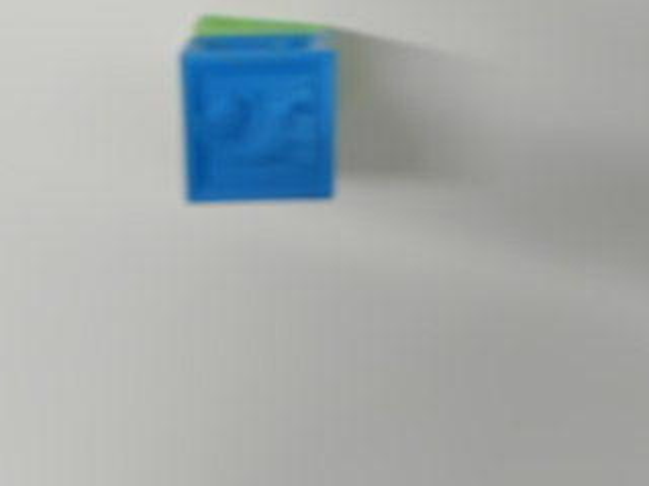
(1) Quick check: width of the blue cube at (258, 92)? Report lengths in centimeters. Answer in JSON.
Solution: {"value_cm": 5.2}
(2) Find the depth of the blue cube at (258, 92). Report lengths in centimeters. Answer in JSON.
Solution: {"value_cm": 35.9}
